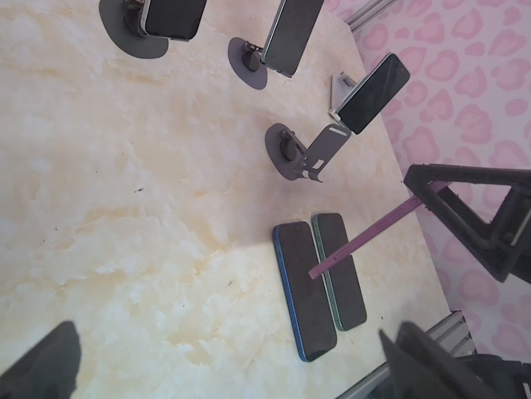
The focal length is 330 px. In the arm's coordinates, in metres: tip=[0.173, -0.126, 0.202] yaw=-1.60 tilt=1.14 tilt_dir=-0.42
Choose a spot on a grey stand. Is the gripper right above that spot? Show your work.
Grey stand: pixel (299, 162)
Going straight down, the gripper lands at: (42, 354)
Error right in the image ≈ 0.246 m
Error up in the image ≈ 0.206 m
Image right, in the arm's axes = (cos(yaw), sin(yaw)) = (cos(-1.60), sin(-1.60)) = (-0.029, -1.000)
Image up, in the arm's axes = (-sin(yaw), cos(yaw)) = (1.000, -0.029)
Move = error right · image right + error up · image up = 0.246 · (-0.029, -1.000) + 0.206 · (1.000, -0.029) = (0.199, -0.252) m
Goal = tip + move = (0.173, -0.126) + (0.199, -0.252) = (0.372, -0.378) m
Length of the move = √(0.199² + (-0.252)²) = 0.321 m
Lined up (within 0.02 m)? 0.321 ≥ 0.02, so no
